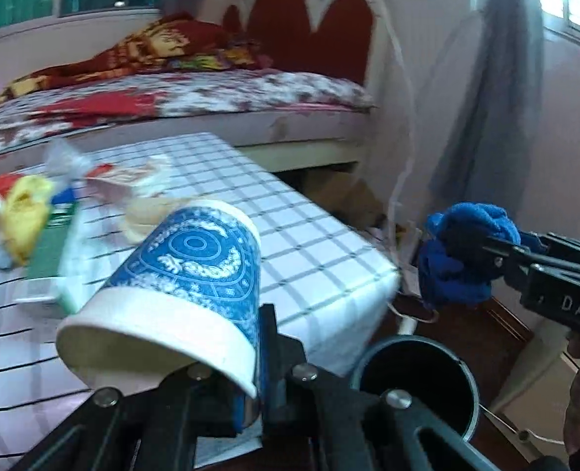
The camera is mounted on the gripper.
Looking at this photo, what's the depth of the point at (150, 264)? Answer: Approx. 9.0 cm.
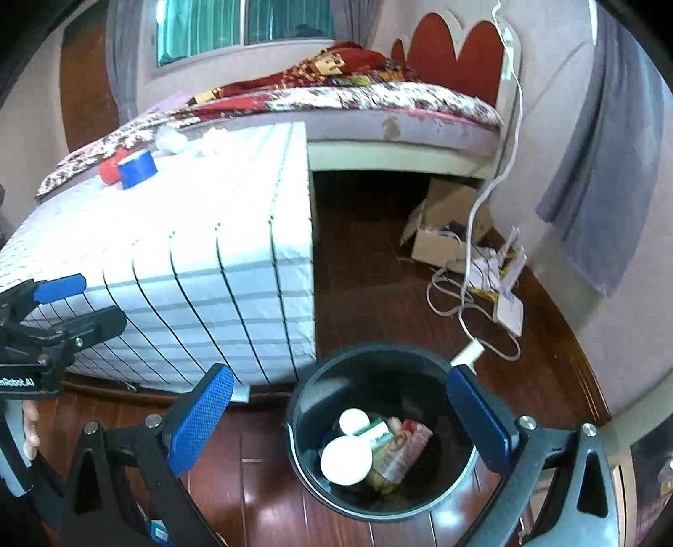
Looking at this photo, what's the depth of the point at (144, 248)? Answer: Approx. 18.1 cm.
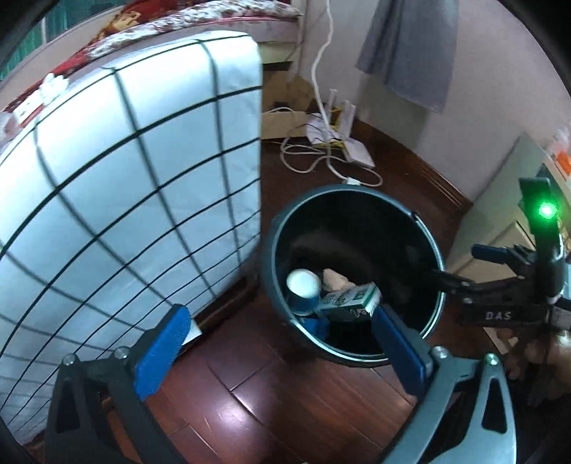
Looking at this photo, what's the depth of the point at (361, 95)? Answer: Approx. 68.4 cm.
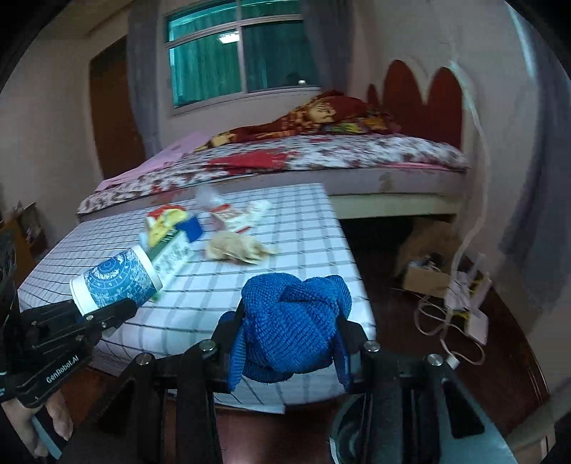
Looking at this photo, what's the depth of the point at (175, 372)? Answer: Approx. 6.5 cm.
